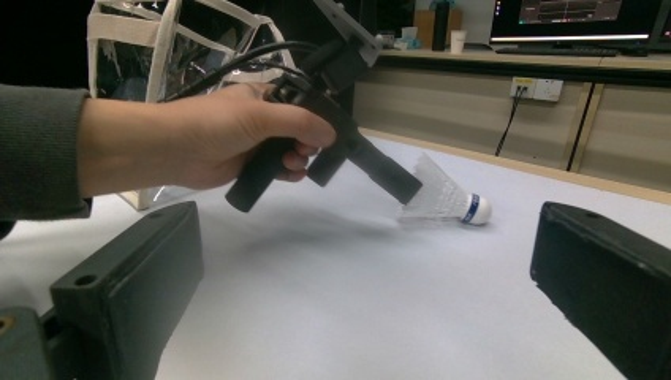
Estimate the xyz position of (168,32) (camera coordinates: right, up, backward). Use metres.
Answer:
(-0.150, 0.142, -0.309)

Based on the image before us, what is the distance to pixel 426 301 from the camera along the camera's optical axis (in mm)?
222

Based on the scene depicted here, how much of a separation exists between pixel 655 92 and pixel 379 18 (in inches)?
50.47

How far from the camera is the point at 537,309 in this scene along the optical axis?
0.215 meters

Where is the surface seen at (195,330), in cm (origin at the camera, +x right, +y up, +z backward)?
(-8.2, -8.3, -20.1)

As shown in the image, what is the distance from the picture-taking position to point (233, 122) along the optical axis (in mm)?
219

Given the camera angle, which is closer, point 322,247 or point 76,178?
point 76,178

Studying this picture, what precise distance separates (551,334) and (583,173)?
1211mm

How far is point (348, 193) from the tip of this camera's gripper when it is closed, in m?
0.260

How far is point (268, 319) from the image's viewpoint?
0.686 ft

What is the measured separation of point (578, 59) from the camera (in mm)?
1065

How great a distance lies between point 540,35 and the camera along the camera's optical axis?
1389 millimetres

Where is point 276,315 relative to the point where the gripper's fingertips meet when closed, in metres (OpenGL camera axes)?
(-0.045, -0.071, -0.099)

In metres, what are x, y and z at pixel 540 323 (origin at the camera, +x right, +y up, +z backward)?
(0.123, -0.080, -0.204)

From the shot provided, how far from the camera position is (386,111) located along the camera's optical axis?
1623 millimetres

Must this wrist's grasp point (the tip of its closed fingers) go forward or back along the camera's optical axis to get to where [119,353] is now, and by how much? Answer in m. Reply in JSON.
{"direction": "back", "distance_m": 0.058}

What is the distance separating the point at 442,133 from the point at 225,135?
1.366m

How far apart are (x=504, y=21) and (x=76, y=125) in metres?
1.687

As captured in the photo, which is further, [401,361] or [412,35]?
[412,35]

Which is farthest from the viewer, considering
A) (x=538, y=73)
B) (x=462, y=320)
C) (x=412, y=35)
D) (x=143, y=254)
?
(x=412, y=35)

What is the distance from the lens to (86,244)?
0.279 metres

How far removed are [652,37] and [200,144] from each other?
1.602m

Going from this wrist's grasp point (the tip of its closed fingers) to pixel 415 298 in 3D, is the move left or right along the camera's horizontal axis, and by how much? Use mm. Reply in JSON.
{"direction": "right", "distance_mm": 44}

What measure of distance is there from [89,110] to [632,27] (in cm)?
164.4

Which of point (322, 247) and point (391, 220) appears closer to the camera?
point (322, 247)

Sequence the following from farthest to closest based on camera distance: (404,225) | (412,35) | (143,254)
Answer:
1. (412,35)
2. (404,225)
3. (143,254)

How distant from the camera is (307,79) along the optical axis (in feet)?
0.840
